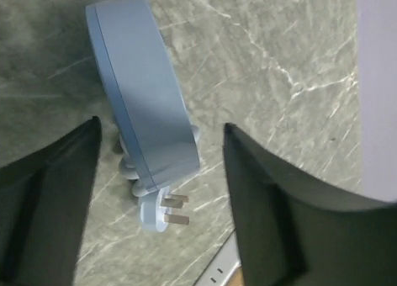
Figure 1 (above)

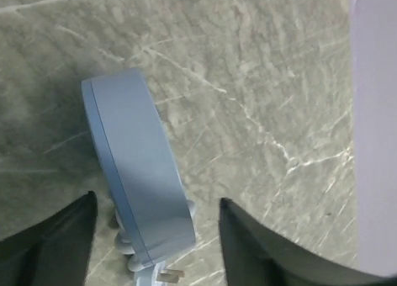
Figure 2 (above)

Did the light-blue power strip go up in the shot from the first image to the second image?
no

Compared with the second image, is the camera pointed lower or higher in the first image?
lower

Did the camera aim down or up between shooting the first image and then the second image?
up

